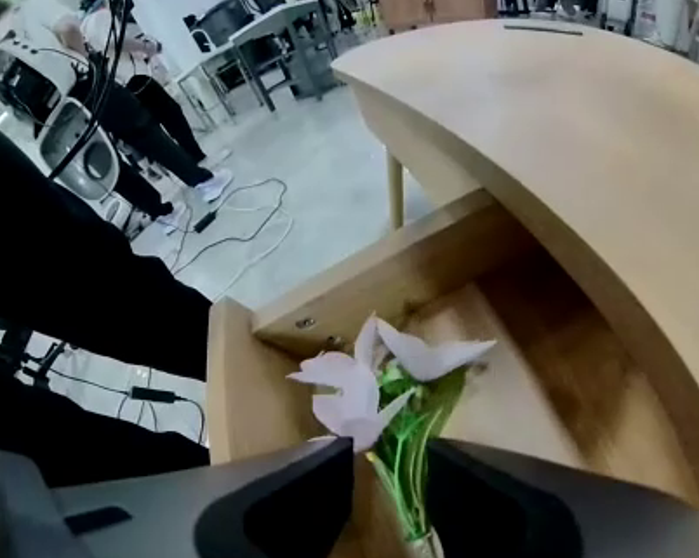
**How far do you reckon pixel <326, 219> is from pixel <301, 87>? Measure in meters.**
Approximately 1.969 m

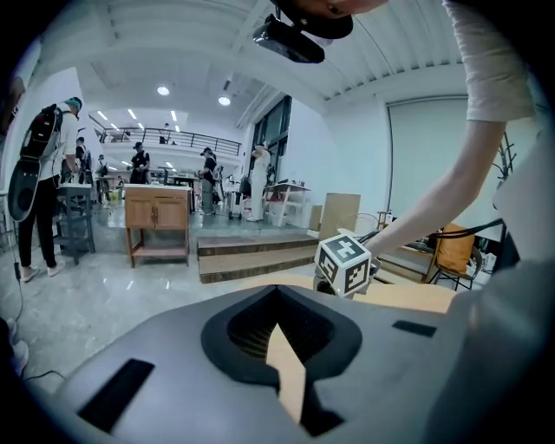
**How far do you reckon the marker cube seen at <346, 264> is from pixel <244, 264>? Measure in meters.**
Approximately 1.193 m

